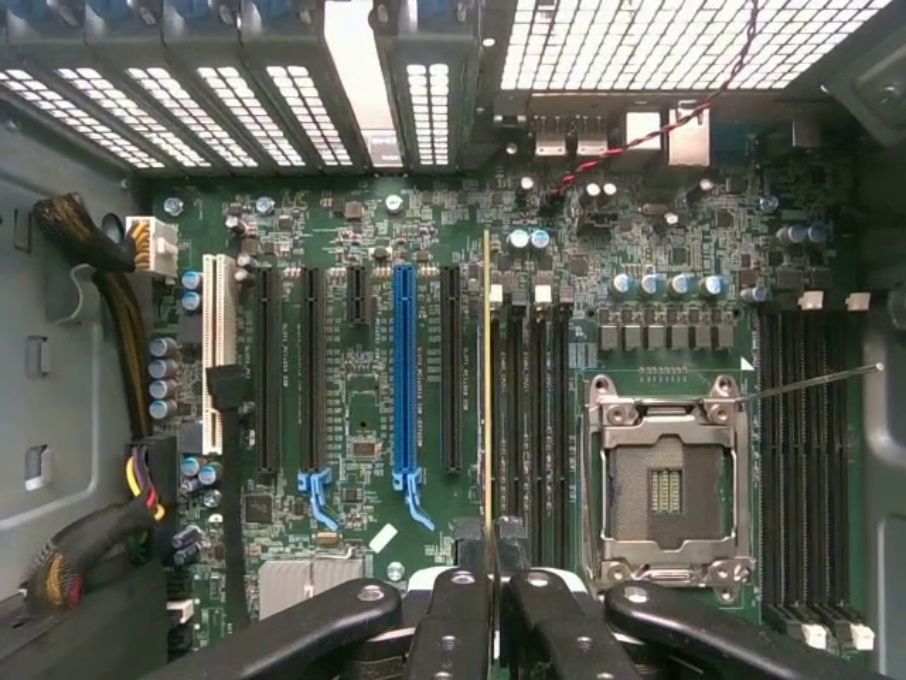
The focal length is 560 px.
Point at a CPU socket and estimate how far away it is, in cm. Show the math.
Location: (668, 513)
Opposite edges: (586, 487), (748, 489)
Size in pixels = sqrt((748 - 586)^2 + (489 - 487)^2) = 162 px
Physical size ≈ 7.3 cm
Depth = focal length * physical size / size in pixels = 560 * 7.3 / 162 = 25.2 cm
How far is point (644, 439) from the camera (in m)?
0.24
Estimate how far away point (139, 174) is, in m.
0.25
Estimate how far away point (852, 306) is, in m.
0.23
